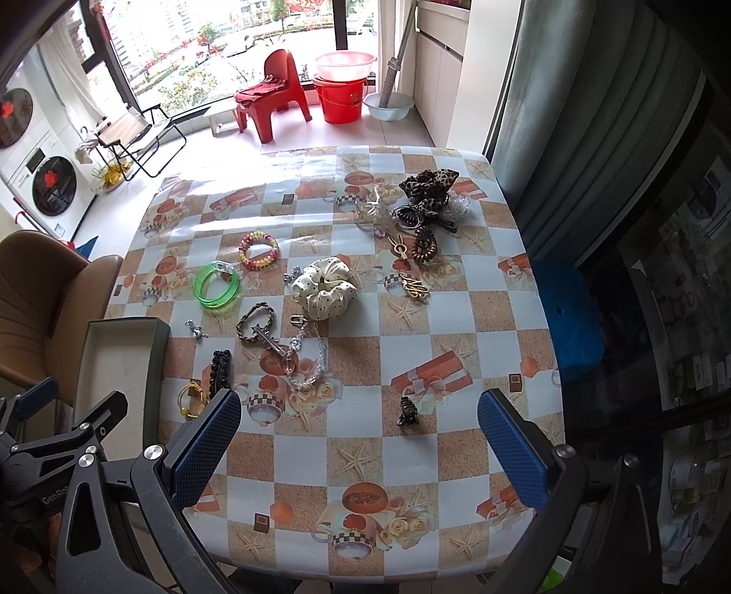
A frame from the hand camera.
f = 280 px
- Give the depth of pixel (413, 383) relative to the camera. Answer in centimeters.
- Somewhere near 33.6 cm.
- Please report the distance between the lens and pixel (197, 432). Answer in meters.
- It's 0.079 m away.
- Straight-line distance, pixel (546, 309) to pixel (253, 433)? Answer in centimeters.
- 60.0 cm
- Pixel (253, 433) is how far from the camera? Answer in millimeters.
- It's about 313 mm away.
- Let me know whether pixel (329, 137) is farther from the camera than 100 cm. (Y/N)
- Y.
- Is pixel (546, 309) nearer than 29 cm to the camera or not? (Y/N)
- N.
